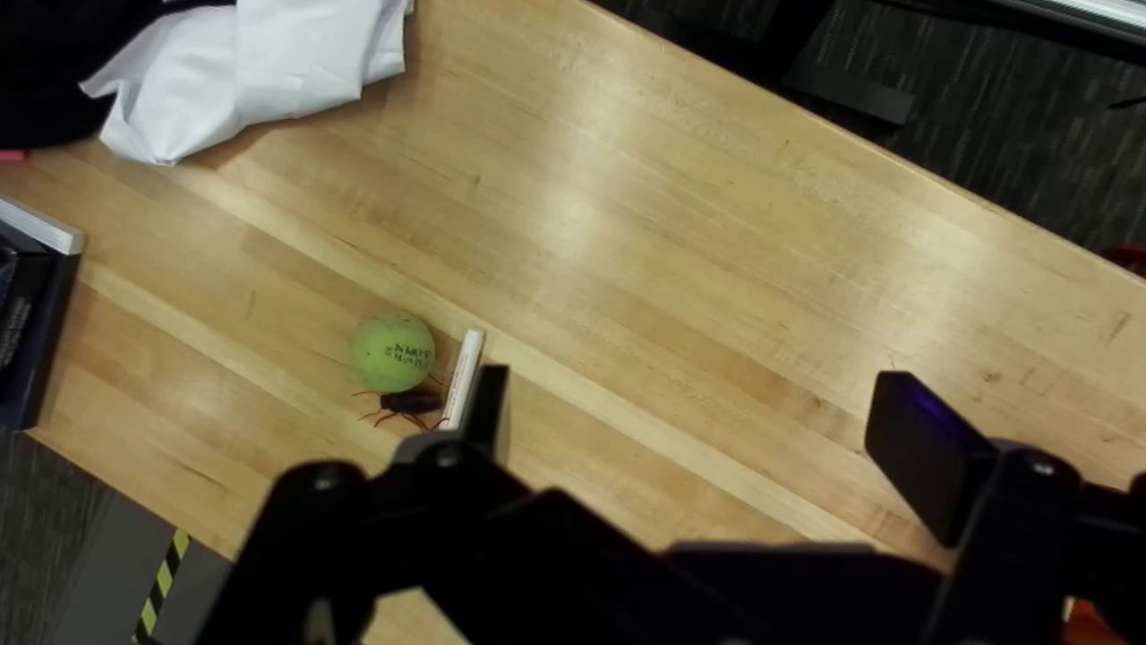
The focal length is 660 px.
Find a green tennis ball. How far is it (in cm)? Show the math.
Pixel: (391, 352)
Edges: (352, 353), (434, 353)
Size in pixels = 434 − 352 = 82 px
Real size ≈ 6.2 cm
Distance = focal length × real size ÷ size in pixels = 660 × 6.2 ÷ 82 = 49.9 cm
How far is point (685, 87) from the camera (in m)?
0.492
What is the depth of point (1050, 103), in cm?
131.3
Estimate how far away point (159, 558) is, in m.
1.820
